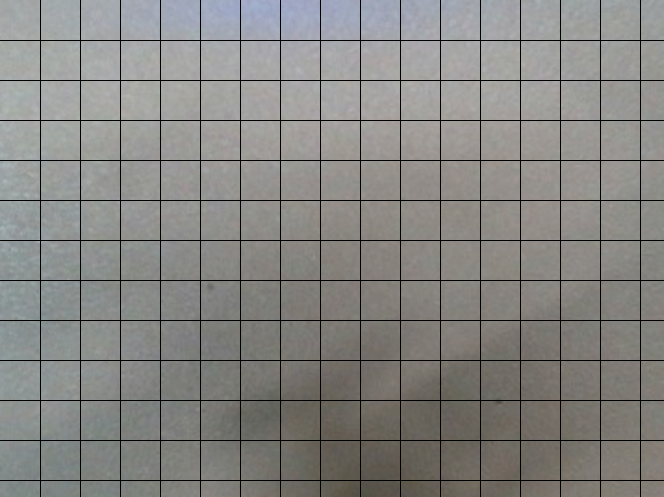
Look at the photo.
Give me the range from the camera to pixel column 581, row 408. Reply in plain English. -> Roughly 0.141 m.
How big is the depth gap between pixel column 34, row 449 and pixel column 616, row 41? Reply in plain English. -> Approximately 0.025 m.
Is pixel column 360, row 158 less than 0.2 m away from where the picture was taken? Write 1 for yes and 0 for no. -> 1
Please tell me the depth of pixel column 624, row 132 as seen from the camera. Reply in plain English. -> Depth: 0.128 m.
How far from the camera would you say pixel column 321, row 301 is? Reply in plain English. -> It's 0.139 m away.
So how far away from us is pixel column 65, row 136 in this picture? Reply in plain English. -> That's 0.133 m.
